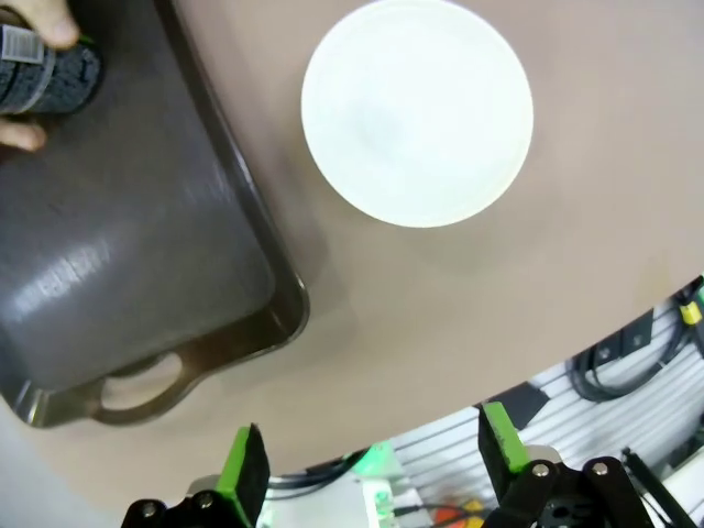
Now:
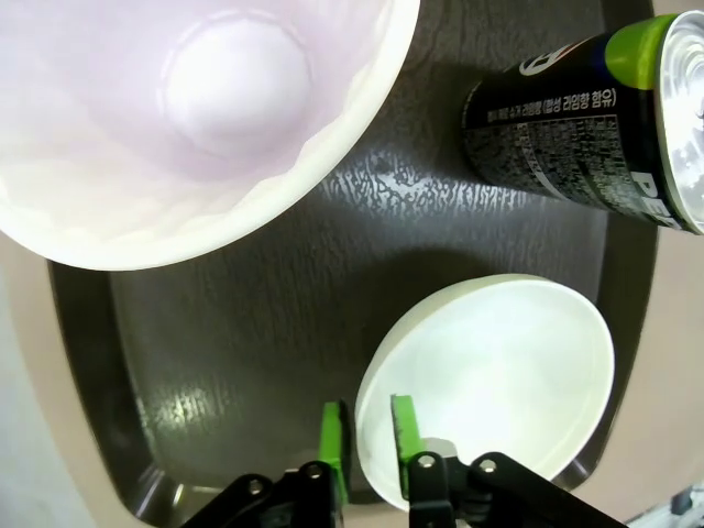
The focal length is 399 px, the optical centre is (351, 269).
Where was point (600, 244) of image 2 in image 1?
[183, 92]
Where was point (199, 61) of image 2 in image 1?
out of view
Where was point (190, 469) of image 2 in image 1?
[44, 378]
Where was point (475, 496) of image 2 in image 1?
on the gripper
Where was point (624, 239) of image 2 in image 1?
[191, 75]
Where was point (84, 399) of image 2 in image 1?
out of view
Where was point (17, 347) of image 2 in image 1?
out of view
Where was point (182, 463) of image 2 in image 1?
[38, 375]
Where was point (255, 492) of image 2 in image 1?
on the gripper
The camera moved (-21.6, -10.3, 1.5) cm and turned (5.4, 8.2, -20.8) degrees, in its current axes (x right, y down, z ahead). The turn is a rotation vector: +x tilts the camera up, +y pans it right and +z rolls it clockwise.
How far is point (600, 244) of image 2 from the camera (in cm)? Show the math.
In image 1: (183, 92)
Lens distortion: too large to triangulate
Depth ≈ 18.3 cm
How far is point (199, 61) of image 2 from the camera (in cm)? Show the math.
In image 1: out of view, so can't triangulate
Depth ≈ 14.1 cm
